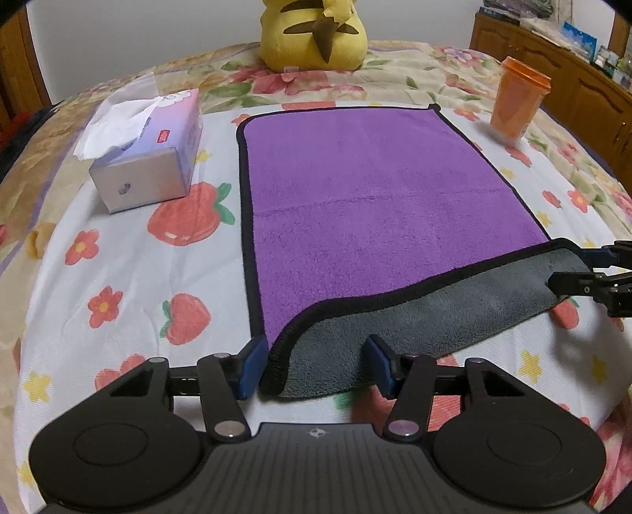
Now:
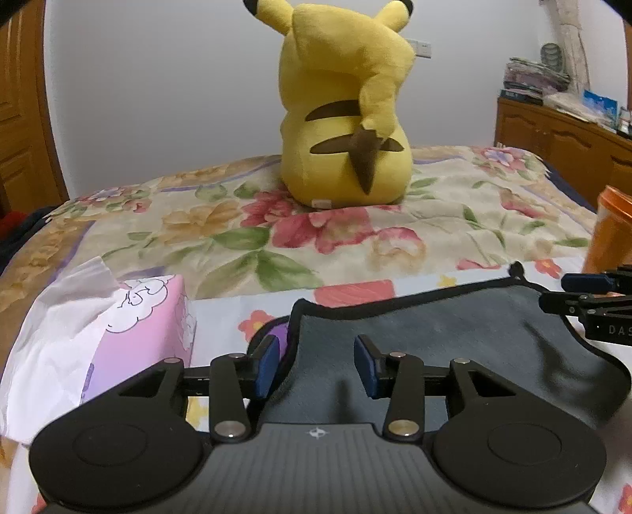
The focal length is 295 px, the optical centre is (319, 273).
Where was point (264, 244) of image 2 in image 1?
[247, 92]
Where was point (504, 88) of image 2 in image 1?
[483, 5]
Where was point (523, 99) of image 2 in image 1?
[500, 17]
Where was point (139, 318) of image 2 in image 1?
[176, 102]
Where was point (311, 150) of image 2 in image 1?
[284, 32]
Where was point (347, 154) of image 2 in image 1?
[311, 34]
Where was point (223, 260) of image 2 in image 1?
[215, 102]
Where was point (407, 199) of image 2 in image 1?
[361, 70]
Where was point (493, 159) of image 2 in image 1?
[451, 55]
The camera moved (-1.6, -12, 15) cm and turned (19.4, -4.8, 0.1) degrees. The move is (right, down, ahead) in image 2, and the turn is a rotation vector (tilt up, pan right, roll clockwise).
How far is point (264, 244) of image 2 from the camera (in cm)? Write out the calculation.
In image 1: (247, 92)
Lens distortion: too large to triangulate
Estimated depth ≈ 39.4 cm
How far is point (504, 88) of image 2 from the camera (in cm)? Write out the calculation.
In image 1: (483, 5)
Lens distortion: too large to triangulate
Estimated depth ≈ 128.1 cm
